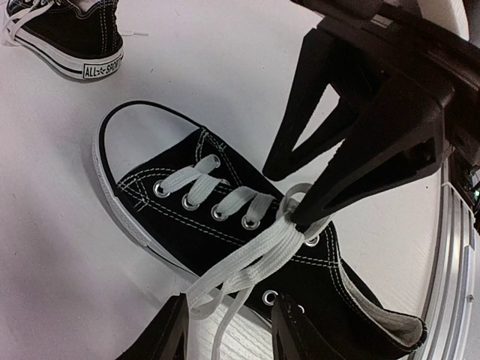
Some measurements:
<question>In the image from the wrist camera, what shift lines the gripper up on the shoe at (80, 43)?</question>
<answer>left 13.3 centimeters / up 11.5 centimeters</answer>
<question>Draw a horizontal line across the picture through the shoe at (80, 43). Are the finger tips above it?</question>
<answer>no</answer>
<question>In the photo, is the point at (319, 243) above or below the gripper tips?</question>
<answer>above</answer>
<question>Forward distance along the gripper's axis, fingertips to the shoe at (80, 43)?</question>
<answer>14.2 centimeters</answer>
